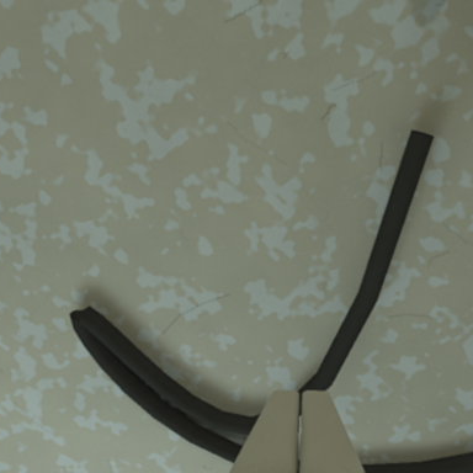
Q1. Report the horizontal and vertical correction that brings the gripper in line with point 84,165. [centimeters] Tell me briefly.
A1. 7.0 cm left and 5.1 cm up should do it.

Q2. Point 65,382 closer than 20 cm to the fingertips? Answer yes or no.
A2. yes

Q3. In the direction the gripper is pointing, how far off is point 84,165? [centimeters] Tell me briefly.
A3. Looks like 4.9 cm.

